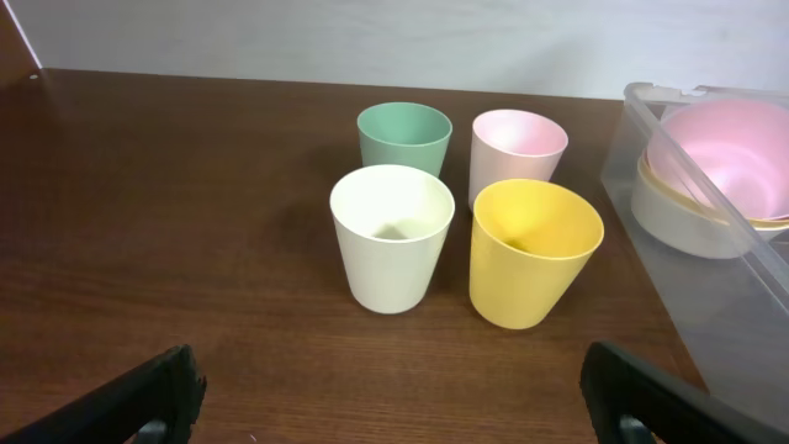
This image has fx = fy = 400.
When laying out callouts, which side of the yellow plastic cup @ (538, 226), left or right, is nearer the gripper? left
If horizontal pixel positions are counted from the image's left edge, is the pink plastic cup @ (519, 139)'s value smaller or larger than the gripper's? larger
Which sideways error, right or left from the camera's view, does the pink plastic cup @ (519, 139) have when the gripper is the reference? right
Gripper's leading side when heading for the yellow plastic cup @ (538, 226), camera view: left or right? right
